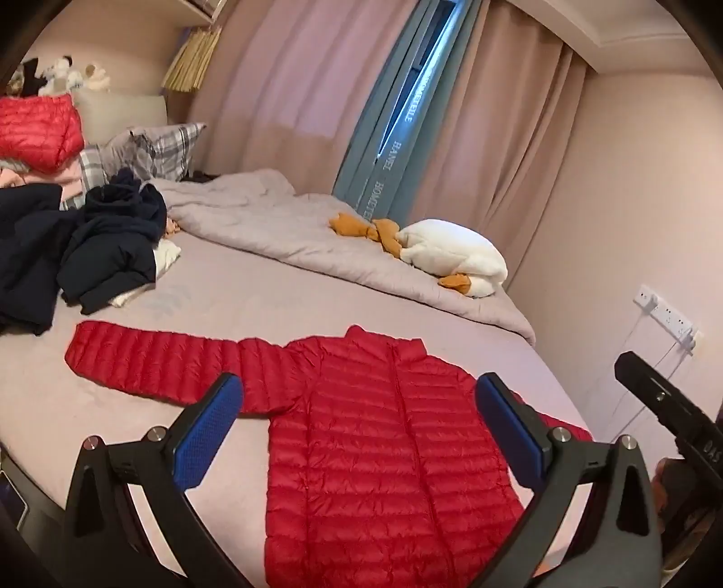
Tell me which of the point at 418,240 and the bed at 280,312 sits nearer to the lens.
bed at 280,312
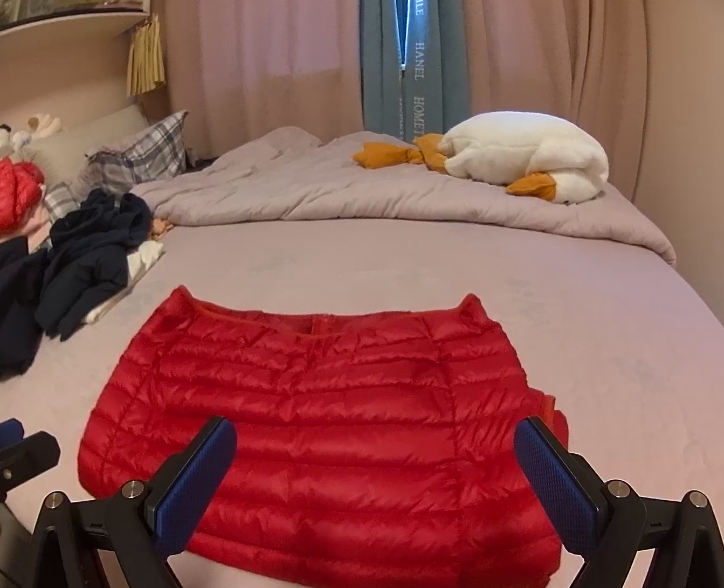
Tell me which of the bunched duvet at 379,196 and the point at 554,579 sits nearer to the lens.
point at 554,579
